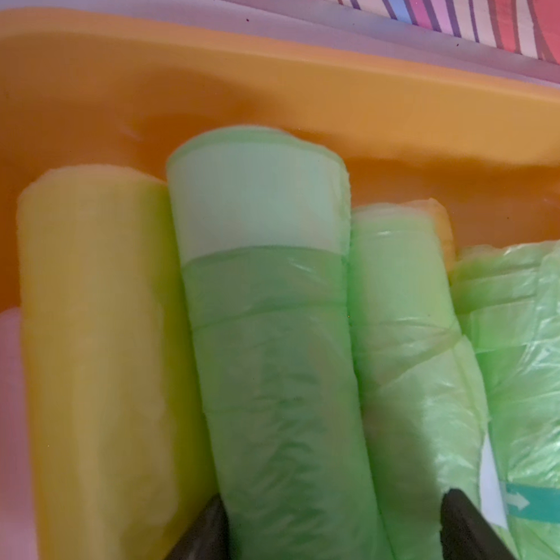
<question>Would nudging the pale green roll at pixel (420, 378) rightward in the camera's view give it more room from the green trash bag roll at pixel (529, 294)?</question>
<answer>No</answer>
<question>Which side edge, left or right, could the green trash bag roll at pixel (529, 294) reach only after the longer sideways trip?</question>
<answer>Left</answer>
